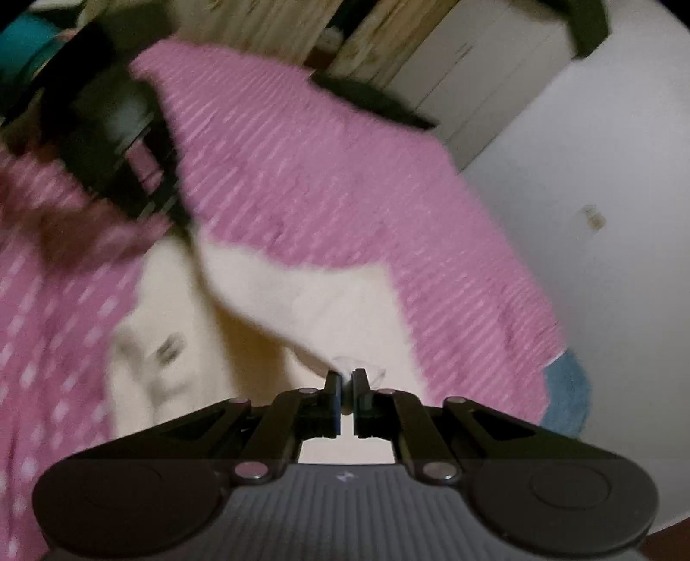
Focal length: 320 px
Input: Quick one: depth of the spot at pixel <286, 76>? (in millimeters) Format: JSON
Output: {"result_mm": 970}
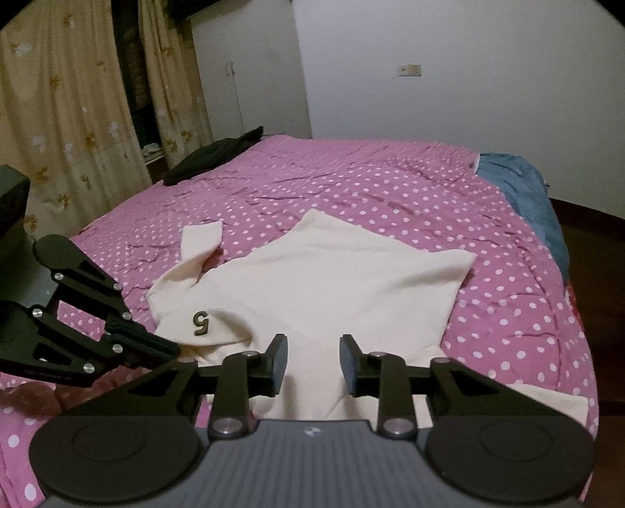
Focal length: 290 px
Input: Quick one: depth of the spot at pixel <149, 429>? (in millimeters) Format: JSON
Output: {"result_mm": 49}
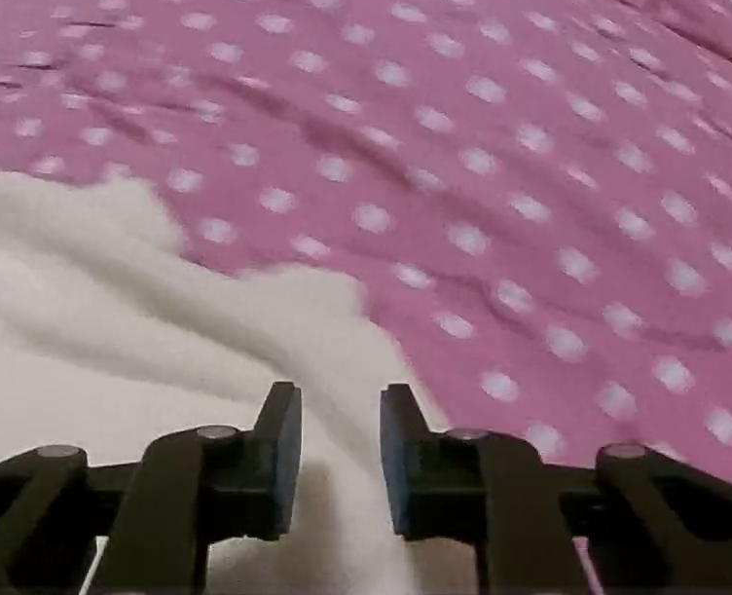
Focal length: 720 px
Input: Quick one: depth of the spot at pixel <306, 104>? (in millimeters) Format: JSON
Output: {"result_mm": 265}
